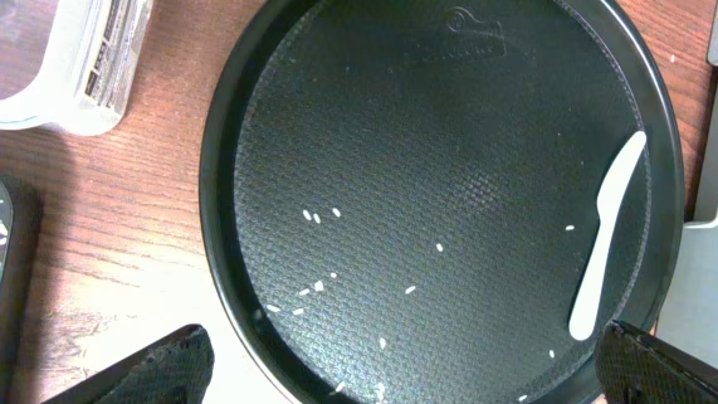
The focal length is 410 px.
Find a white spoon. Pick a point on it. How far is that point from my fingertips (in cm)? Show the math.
Where the fingertips would meet: at (401, 344), depth: about 9.5 cm
White spoon: at (619, 175), depth: about 32.9 cm
Forward = object depth - fingertip depth = 32.9 - 9.5 = 23.4 cm
Right of the fingertips: about 17.4 cm
Down from the fingertips: about -5.3 cm
Total distance = sqrt(forward^2 + right^2 + down^2) = sqrt(23.4^2 + 17.4^2 + (-5.3)^2) = 29.6 cm
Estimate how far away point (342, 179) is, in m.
0.26
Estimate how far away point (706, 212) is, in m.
0.35
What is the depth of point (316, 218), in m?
0.25
